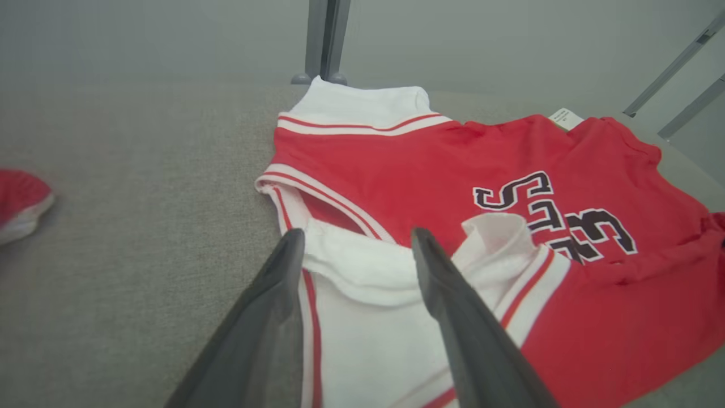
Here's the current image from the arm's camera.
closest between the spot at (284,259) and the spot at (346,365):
the spot at (284,259)
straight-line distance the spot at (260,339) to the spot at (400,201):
5.3 inches
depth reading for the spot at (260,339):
2.6 inches
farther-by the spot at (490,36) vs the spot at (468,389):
21.0 inches
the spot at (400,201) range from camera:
7.3 inches
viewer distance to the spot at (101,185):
6.2 inches
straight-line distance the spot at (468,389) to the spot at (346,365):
2.8 inches
